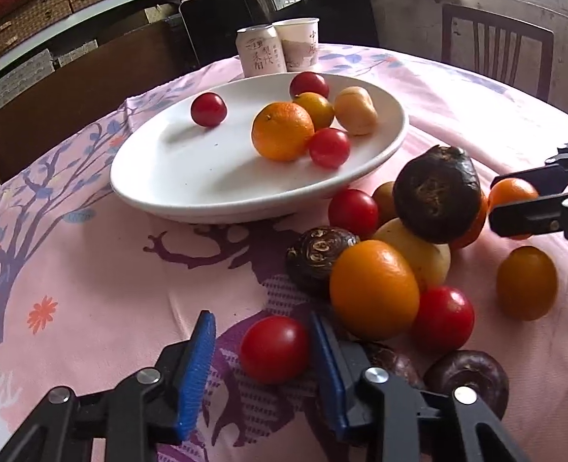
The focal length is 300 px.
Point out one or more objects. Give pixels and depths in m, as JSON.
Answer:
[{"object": "red tomato", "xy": [275, 350], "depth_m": 0.111}]

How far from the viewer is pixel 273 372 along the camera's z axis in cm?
10.9

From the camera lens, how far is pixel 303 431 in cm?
10.7

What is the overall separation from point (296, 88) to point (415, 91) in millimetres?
152

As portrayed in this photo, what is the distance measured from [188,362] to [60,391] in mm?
41

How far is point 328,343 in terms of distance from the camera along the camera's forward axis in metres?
0.10

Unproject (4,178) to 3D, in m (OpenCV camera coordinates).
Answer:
(-1.014, -0.211, 0.745)

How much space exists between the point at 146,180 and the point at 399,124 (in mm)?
208

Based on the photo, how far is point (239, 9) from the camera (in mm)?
928

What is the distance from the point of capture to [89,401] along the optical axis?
6.1 cm

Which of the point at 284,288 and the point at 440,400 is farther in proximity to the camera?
the point at 284,288

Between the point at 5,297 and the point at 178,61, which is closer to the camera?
the point at 5,297

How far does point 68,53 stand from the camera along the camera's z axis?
76.7 centimetres

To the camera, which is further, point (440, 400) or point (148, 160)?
point (148, 160)

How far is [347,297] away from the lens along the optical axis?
0.366ft

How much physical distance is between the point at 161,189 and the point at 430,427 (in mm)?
236

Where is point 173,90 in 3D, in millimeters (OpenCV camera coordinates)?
(-192, -253, 477)

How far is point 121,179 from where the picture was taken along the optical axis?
0.21 m
